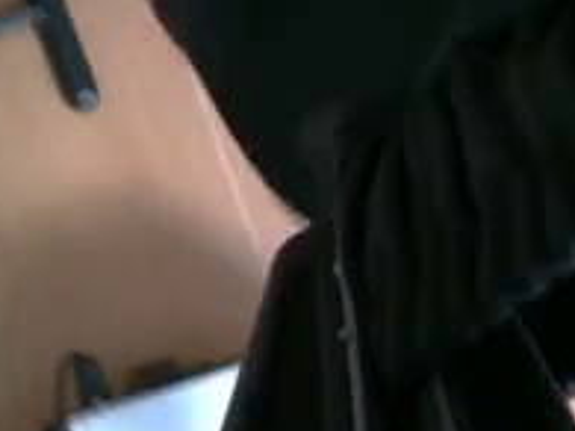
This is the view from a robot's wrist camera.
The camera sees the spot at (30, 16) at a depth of 113 centimeters.
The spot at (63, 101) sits 115 centimeters from the camera.
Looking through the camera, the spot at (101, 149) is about 116 centimeters away.
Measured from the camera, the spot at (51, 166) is 114 centimeters away.
